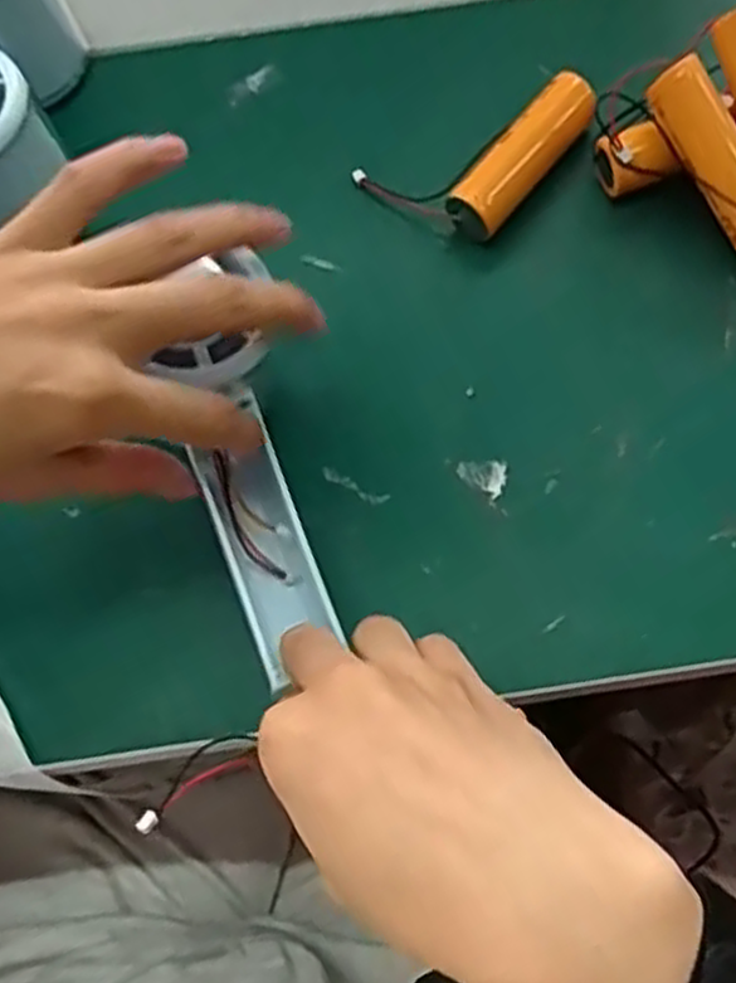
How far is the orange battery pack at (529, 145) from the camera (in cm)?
35.8
